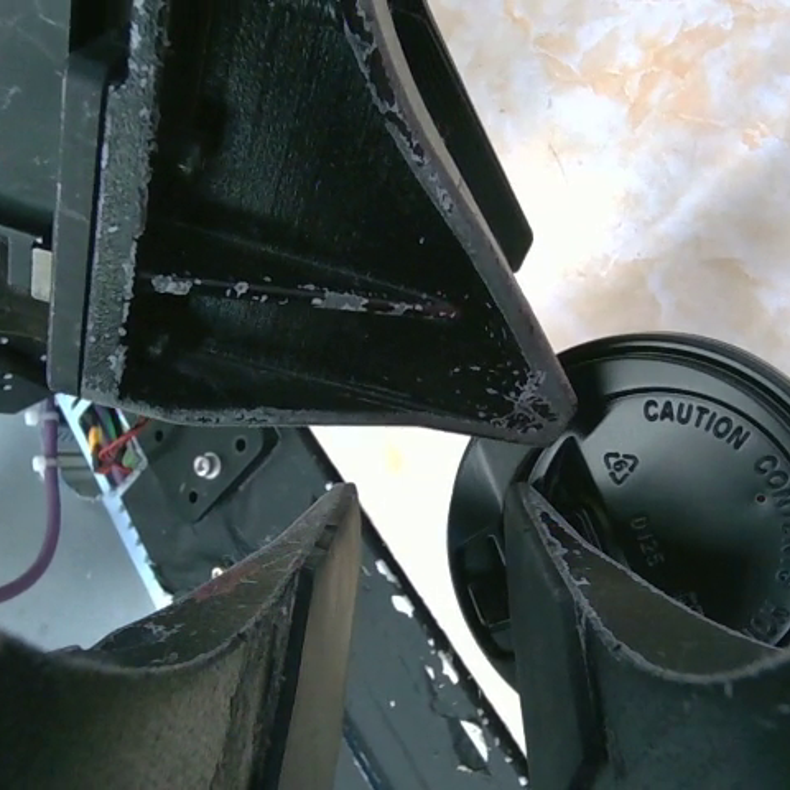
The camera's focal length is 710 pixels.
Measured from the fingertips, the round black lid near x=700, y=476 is 5 cm away.
